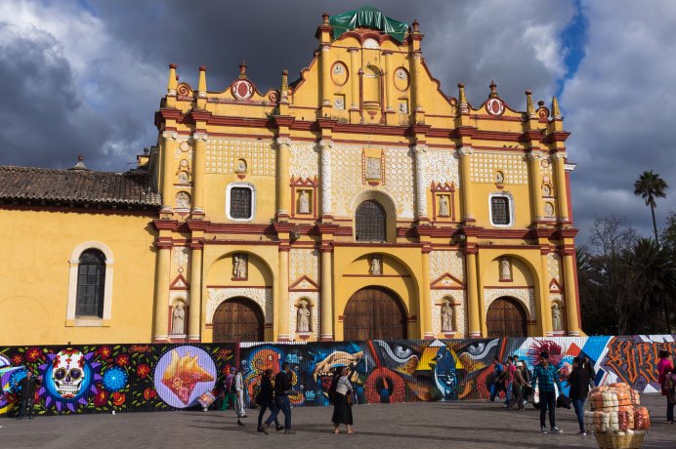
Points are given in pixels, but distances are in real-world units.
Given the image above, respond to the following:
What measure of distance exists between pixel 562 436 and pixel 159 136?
71.7 ft

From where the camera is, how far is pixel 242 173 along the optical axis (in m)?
28.2

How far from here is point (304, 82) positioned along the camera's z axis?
29795 mm

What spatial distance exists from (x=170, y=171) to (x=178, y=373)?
33.2 feet

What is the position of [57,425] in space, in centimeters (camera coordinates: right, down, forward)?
(-797, 570, 1725)

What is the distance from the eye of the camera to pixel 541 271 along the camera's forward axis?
29290mm

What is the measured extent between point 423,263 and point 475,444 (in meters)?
16.2

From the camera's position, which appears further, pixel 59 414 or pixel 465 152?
pixel 465 152

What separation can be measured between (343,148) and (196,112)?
7001mm

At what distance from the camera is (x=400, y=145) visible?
2984 cm

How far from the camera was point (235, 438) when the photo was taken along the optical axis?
14.1 m

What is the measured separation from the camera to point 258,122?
28520 millimetres

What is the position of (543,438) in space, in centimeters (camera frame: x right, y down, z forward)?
(439, 458, 1285)

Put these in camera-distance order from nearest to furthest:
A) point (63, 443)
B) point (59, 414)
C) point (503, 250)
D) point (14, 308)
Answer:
point (63, 443) → point (59, 414) → point (14, 308) → point (503, 250)

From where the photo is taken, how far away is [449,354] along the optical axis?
74.3 ft

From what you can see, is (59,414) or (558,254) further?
(558,254)

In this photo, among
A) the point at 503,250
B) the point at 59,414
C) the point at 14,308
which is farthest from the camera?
the point at 503,250

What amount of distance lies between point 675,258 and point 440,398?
29854 millimetres

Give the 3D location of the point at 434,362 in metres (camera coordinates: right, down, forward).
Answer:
(3.59, 5.15, 22.47)

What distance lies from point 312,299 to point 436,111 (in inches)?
453

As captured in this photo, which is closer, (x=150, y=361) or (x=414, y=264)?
(x=150, y=361)

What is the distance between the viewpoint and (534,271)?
96.7ft

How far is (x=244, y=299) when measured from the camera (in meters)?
27.1
